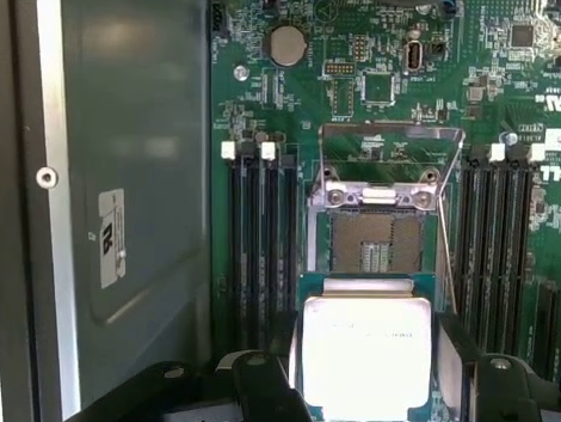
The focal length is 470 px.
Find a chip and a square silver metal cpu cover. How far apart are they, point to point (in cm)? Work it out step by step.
Chip: pixel (522, 36), depth: about 24.0 cm
Square silver metal cpu cover: pixel (365, 356), depth: about 13.8 cm
Offset across the image: about 15.6 cm
Depth offset = 24.0 - 13.8 = 10.2 cm
Total distance = sqrt(offset across the image^2 + depth offset^2) = sqrt(15.6^2 + 10.2^2) = 18.6 cm
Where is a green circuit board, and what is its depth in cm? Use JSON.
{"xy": [516, 69], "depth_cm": 24.3}
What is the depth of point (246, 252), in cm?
25.8
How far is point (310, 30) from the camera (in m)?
0.244
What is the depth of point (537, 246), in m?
0.255
